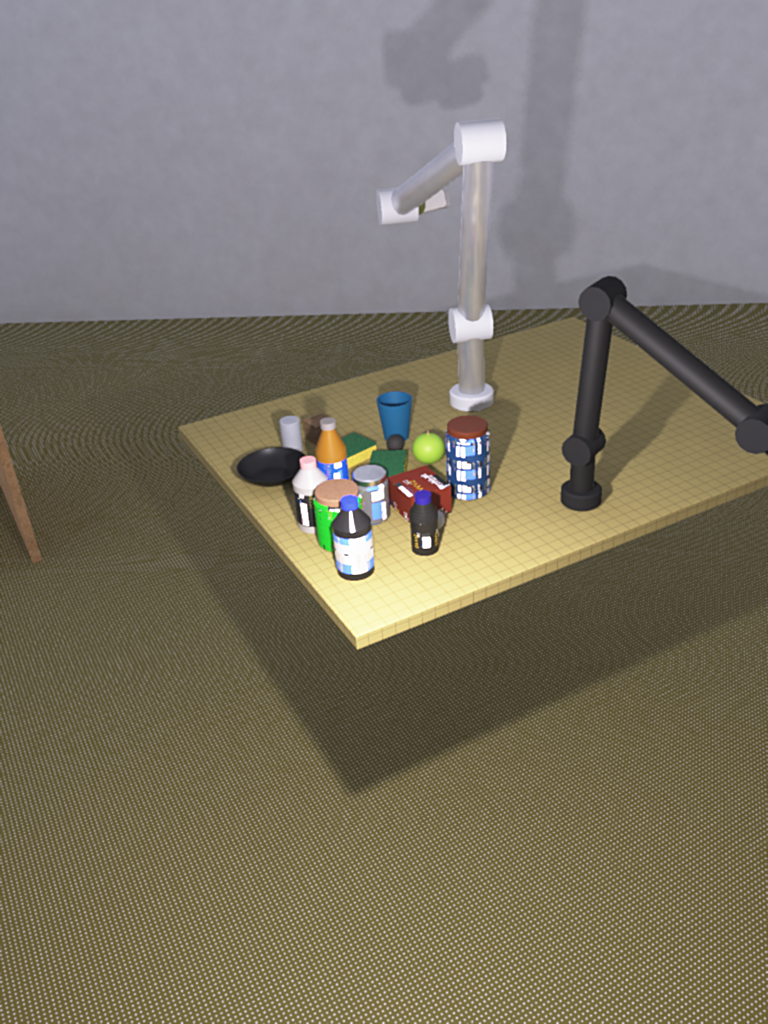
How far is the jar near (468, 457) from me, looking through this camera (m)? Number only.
1.85
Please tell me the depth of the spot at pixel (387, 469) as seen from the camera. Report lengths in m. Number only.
1.96
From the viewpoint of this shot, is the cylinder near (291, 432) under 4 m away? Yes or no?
Yes
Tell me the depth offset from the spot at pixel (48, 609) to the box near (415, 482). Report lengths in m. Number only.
-1.29
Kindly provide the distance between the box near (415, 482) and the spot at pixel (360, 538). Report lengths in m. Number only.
0.25
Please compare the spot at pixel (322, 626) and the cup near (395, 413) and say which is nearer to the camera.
cup near (395, 413)
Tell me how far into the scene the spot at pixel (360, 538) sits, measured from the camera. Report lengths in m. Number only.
1.66
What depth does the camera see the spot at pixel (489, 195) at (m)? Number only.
1.94
